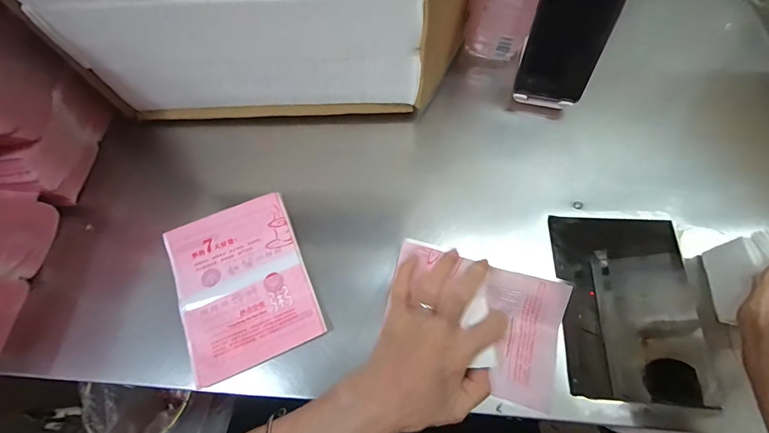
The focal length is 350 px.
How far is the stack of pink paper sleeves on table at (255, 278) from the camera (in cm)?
35.1
